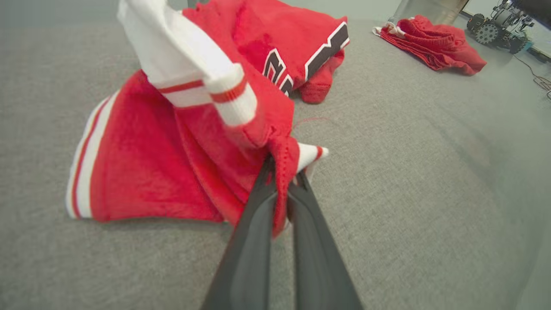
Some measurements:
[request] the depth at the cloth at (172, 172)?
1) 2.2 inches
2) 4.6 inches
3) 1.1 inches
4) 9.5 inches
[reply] 2
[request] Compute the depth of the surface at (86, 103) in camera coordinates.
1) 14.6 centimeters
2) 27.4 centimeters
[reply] 1
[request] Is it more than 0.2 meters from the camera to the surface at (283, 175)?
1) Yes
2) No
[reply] 2
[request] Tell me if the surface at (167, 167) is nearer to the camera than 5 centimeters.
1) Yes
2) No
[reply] 2
